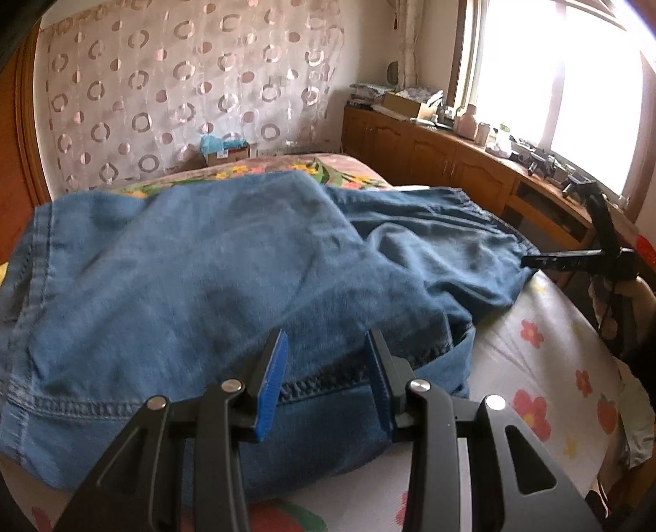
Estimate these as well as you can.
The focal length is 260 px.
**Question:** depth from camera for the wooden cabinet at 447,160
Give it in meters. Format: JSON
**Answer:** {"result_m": 1.290}

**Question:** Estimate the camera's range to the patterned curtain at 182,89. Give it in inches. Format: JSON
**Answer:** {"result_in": 48.1}

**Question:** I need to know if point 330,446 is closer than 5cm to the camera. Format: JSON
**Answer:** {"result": false}

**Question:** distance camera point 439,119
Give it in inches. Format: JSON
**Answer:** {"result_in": 57.7}

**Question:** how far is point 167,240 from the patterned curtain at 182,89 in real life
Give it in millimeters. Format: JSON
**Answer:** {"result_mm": 1787}

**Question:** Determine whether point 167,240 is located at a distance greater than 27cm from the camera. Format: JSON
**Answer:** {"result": false}

